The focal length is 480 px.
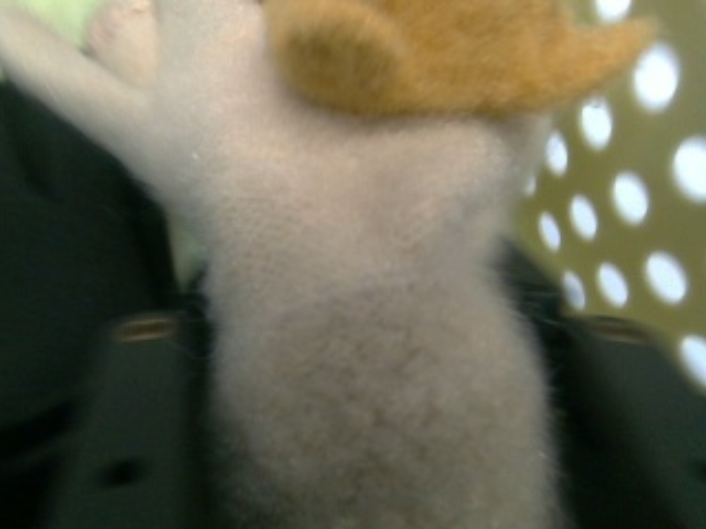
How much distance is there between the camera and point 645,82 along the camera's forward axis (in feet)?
0.251

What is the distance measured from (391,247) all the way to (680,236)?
0.048 m

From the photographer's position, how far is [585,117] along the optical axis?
85mm

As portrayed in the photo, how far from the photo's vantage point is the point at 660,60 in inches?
2.86

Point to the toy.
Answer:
(343,199)

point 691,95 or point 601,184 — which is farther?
point 601,184

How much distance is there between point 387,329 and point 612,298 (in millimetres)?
57

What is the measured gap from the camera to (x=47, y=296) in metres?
0.101

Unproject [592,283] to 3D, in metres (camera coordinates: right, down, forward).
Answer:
(0.051, 0.004, 0.105)

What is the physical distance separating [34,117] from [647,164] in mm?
136

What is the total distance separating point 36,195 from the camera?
4.49 inches

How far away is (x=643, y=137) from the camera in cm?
8.0

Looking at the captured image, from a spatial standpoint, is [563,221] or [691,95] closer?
[691,95]

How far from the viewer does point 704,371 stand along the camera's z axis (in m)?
0.080

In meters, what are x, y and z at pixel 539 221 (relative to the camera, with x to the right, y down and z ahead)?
(0.043, -0.010, 0.113)

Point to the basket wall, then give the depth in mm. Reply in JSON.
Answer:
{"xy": [693, 221], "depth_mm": 77}

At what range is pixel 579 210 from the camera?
0.103 m

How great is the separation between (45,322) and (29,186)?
0.040 metres
